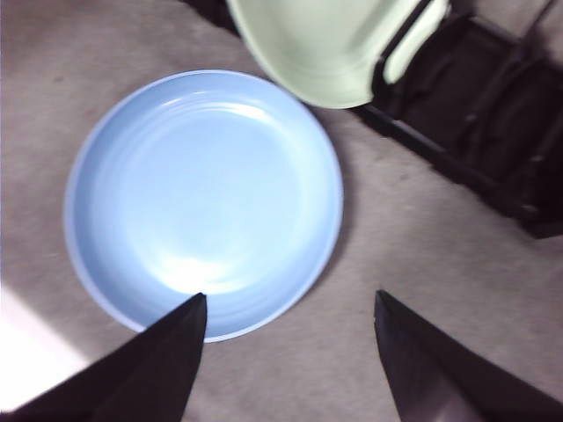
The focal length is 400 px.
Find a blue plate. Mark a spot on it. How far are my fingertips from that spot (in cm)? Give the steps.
Where the fingertips would meet: pixel (291, 304), depth: about 12.3 cm
Blue plate: pixel (203, 202), depth: about 31.1 cm
Forward = object depth - fingertip depth = 31.1 - 12.3 = 18.8 cm
Right of the fingertips: about -6.8 cm
Down from the fingertips: about -3.5 cm
Total distance = sqrt(forward^2 + right^2 + down^2) = sqrt(18.8^2 + (-6.8)^2 + (-3.5)^2) = 20.3 cm
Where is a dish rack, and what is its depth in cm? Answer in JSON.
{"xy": [493, 132], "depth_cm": 28.9}
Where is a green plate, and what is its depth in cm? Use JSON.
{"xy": [325, 45], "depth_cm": 28.2}
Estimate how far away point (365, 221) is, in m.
0.30
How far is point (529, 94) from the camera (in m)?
0.30
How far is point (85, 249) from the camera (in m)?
0.29
